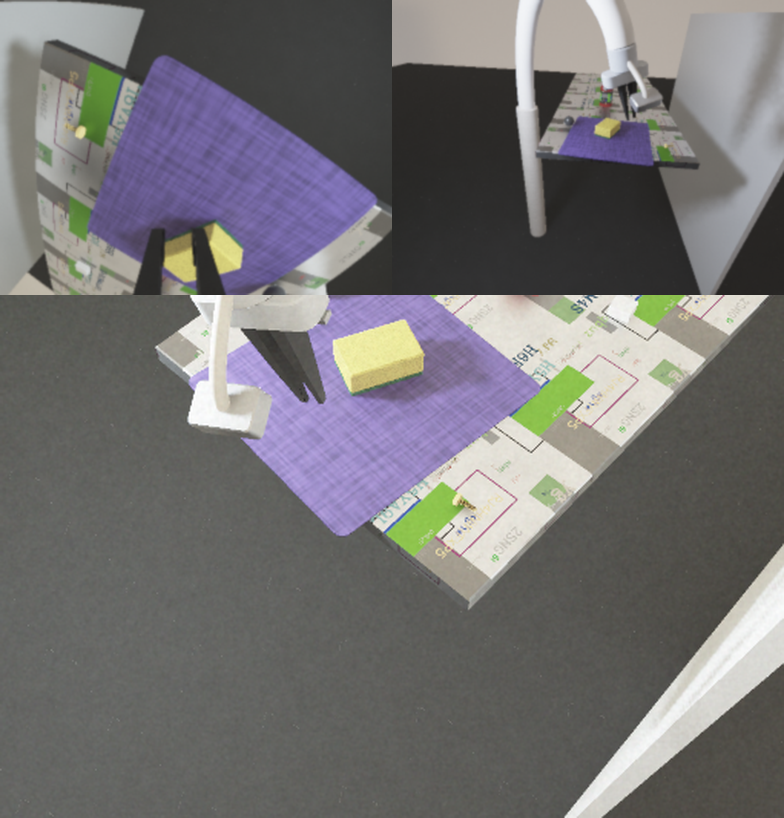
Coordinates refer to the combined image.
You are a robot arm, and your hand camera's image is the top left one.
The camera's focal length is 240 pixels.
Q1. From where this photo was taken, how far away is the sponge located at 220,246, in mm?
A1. 251 millimeters

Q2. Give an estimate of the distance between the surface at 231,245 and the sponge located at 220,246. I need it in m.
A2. 0.024 meters

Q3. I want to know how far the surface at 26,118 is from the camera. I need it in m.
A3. 0.522 meters

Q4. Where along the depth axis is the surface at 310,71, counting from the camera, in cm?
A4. 84.0 centimeters

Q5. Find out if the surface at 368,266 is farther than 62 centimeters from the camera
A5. Yes

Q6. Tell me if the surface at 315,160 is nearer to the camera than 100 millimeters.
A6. No

